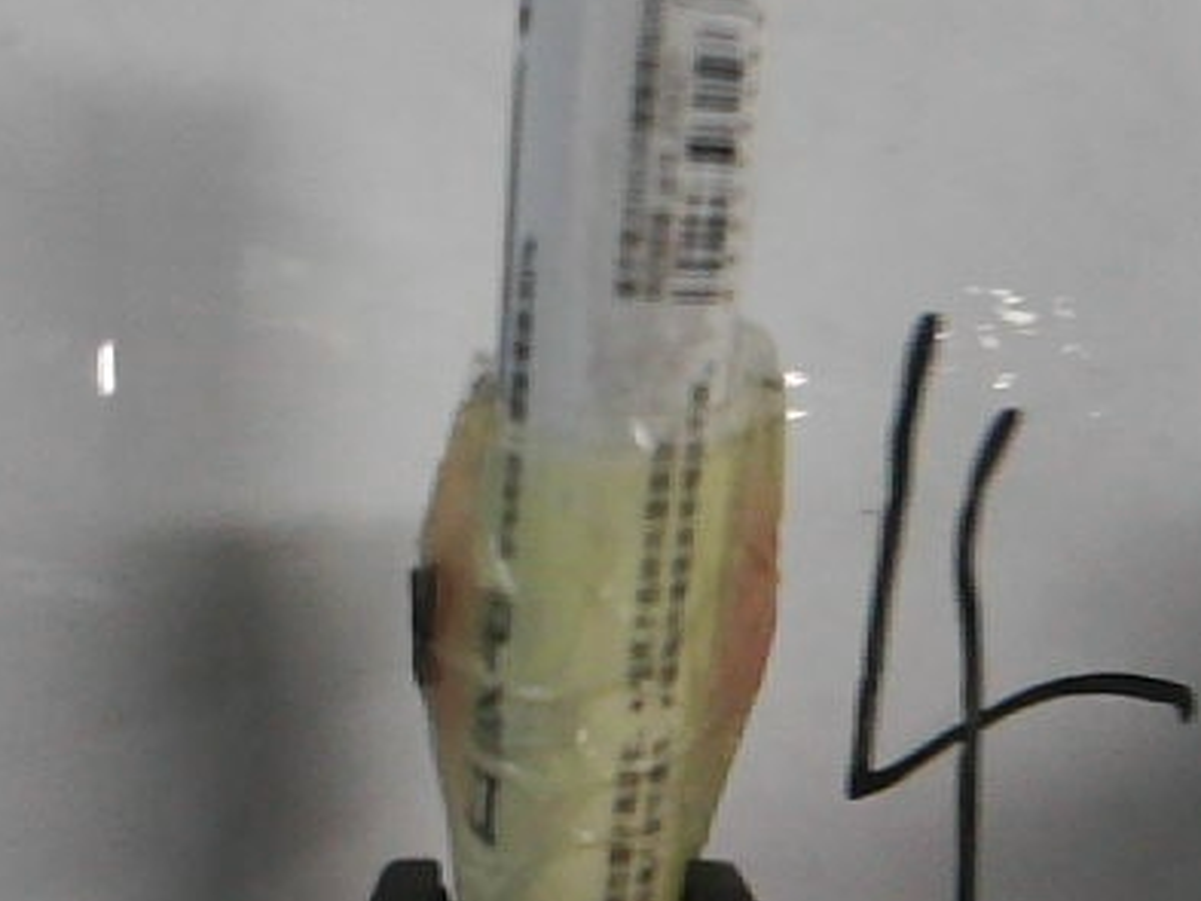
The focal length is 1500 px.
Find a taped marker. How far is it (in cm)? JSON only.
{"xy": [606, 578], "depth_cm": 8.8}
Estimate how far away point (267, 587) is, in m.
0.139
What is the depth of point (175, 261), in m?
0.129
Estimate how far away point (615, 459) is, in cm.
8.5
